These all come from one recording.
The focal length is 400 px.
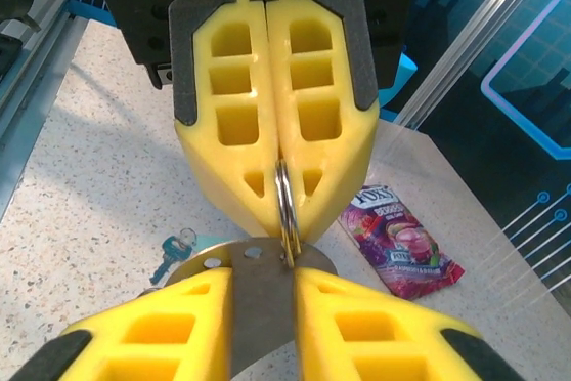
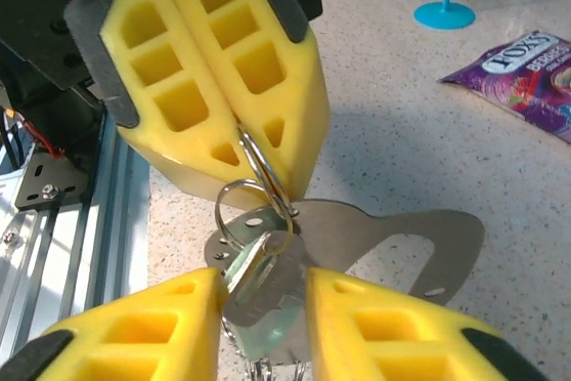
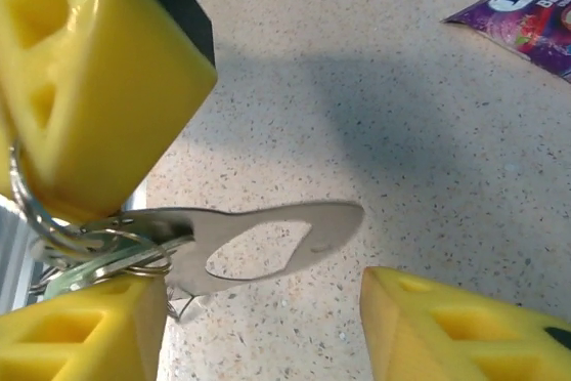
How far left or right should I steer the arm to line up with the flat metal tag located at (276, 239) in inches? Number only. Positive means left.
-0.5
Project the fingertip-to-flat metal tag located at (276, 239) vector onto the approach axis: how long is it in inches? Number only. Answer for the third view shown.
6.4
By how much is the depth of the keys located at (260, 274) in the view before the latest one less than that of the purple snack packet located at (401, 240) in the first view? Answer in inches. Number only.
14.4
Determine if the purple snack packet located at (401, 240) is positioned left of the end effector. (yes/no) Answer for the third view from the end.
no
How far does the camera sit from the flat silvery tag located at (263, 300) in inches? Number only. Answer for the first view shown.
3.9
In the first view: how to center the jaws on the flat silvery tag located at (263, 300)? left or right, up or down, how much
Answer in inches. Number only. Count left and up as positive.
0.0, -0.3
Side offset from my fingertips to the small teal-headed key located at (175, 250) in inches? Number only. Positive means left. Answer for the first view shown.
2.9
